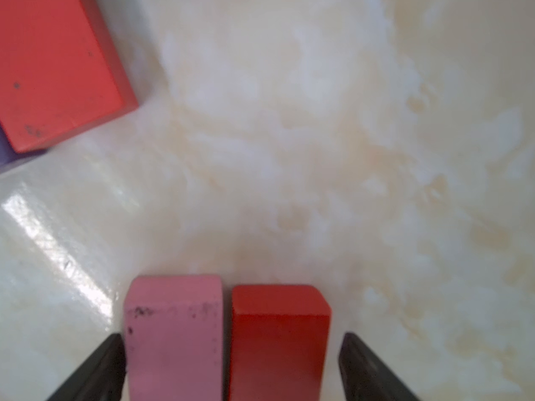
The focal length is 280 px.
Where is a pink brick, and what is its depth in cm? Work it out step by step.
Pixel: (175, 367)
Edges: (126, 366), (223, 366)
Apparent span = 223 - 126 = 97 px
True span ≈ 2.8 cm
Distance = focal length × true span / apparent span = 280 × 2.8 / 97 = 8.1 cm
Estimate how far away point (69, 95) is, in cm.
6.8
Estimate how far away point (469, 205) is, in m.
0.099
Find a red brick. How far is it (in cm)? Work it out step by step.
Pixel: (279, 367)
Edges: (229, 369), (322, 373)
Apparent span = √((322 - 229)² + (373 - 369)²) = 93 px
True span ≈ 2.9 cm
Distance = focal length × true span / apparent span = 280 × 2.9 / 93 = 8.7 cm
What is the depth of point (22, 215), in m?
0.087
